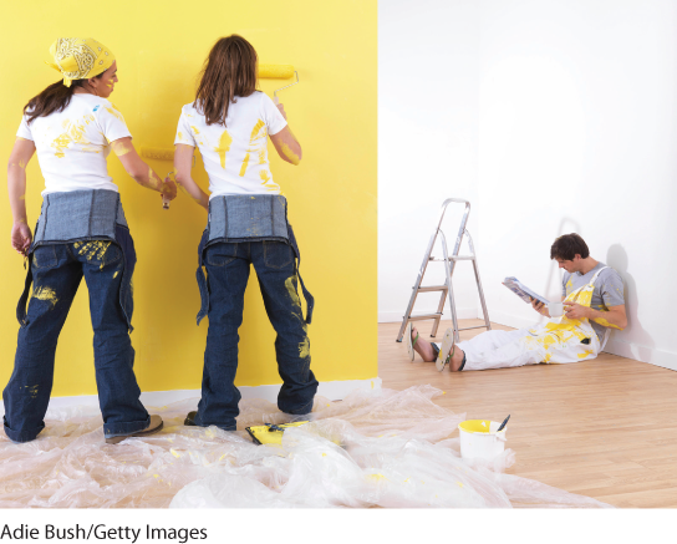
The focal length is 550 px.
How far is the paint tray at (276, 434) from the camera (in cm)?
179.2
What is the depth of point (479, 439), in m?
1.637
